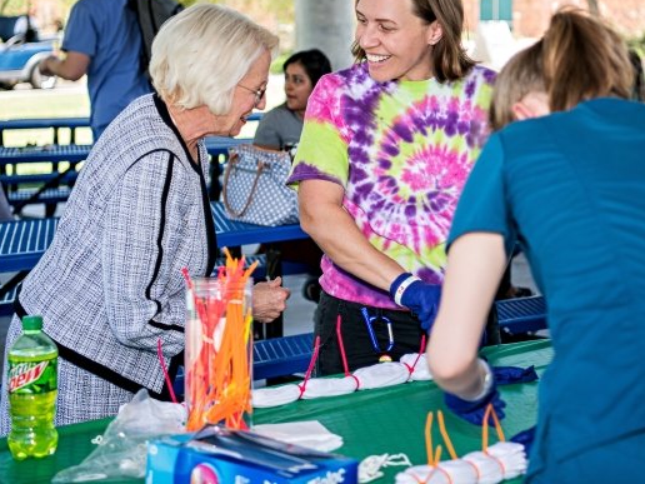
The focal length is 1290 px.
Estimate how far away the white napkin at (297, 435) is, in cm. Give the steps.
Opposite edges: (253, 425), (340, 448)
Actual size: about 14.8 cm
Size in the image = sqrt((340 - 253)^2 + (448 - 425)^2) = 90 px
Depth = focal length * actual size / size in the image = 1290 * 14.8 / 90 = 212.1 cm
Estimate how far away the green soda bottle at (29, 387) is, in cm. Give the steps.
Opposite edges: (32, 315), (32, 458)
Actual size: about 23.7 cm
Size in the image = 458 - 315 = 143 px
Depth = focal length * actual size / size in the image = 1290 * 23.7 / 143 = 213.8 cm
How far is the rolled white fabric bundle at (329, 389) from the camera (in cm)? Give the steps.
Opposite edges: (303, 391), (357, 385)
Actual size: about 10.3 cm
Size in the image = sqrt((357 - 303)^2 + (391 - 385)^2) = 54 px
Depth = focal length * actual size / size in the image = 1290 * 10.3 / 54 = 246.1 cm
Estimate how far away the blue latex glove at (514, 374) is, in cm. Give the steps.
Opposite edges: (493, 375), (537, 375)
Actual size: about 8.9 cm
Size in the image = 537 - 493 = 44 px
Depth = focal length * actual size / size in the image = 1290 * 8.9 / 44 = 260.9 cm
